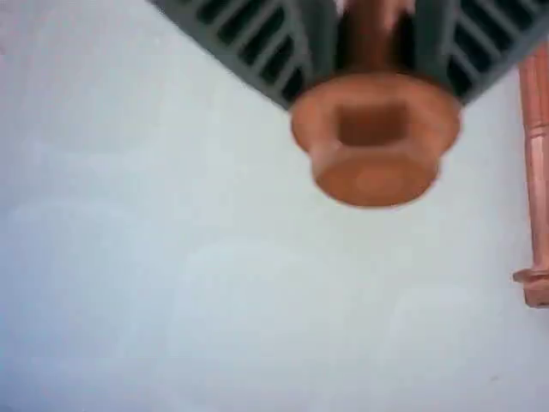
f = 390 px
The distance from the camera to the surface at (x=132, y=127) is 0.216 m.
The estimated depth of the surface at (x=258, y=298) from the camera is 0.246 m.
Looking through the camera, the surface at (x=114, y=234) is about 0.224 m away.
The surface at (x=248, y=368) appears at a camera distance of 0.254 m.
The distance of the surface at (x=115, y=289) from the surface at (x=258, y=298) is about 0.086 m.
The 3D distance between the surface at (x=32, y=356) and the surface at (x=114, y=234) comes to 0.088 m.
